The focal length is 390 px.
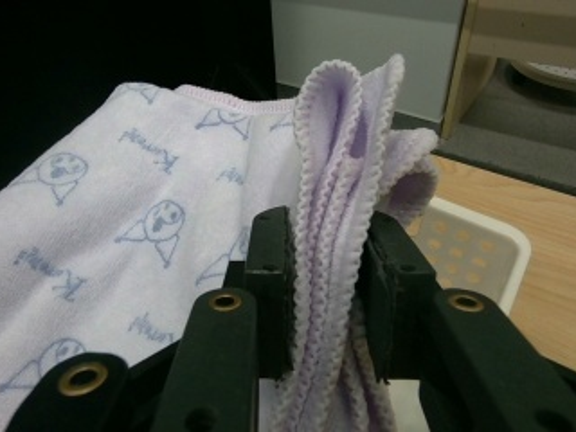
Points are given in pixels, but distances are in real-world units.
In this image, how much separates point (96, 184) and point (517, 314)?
0.28m

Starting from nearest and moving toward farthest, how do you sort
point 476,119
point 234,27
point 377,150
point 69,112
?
point 377,150, point 69,112, point 234,27, point 476,119

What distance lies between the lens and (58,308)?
125mm

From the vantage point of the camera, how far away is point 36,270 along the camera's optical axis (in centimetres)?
12.6

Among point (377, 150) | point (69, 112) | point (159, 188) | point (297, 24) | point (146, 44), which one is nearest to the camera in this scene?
point (377, 150)

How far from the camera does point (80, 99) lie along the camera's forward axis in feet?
3.16

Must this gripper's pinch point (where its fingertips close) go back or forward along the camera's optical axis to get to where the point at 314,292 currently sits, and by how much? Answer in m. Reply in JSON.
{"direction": "back", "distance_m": 0.025}

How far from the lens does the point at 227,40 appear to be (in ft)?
4.00

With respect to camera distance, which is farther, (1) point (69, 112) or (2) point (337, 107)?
(1) point (69, 112)

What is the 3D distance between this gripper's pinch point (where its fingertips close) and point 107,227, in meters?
0.08

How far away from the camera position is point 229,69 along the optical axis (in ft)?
4.24

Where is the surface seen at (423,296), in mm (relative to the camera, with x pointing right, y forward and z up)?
(25, 73, -15)

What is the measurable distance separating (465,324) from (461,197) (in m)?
0.34

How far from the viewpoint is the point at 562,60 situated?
42.51 inches

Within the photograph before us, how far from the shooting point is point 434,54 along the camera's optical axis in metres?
1.23

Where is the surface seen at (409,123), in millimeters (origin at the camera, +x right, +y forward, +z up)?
(443, 1427, 339)

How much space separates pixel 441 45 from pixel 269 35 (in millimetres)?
550

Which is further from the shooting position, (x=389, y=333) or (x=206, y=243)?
(x=206, y=243)

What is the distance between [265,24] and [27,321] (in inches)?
51.67

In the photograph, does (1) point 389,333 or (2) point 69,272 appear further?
(2) point 69,272

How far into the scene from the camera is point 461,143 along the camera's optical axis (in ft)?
4.58

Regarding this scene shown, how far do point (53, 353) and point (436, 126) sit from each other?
4.778ft

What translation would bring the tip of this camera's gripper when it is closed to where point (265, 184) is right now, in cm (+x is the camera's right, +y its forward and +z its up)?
(-1.6, 1.9, 1.7)

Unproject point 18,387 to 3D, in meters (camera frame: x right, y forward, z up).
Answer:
(-0.078, 0.112, -0.050)

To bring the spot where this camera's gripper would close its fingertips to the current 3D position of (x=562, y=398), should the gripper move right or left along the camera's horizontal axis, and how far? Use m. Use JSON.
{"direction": "right", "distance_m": 0.026}

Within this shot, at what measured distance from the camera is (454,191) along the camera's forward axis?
37.9cm

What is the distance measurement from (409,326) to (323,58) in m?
1.43
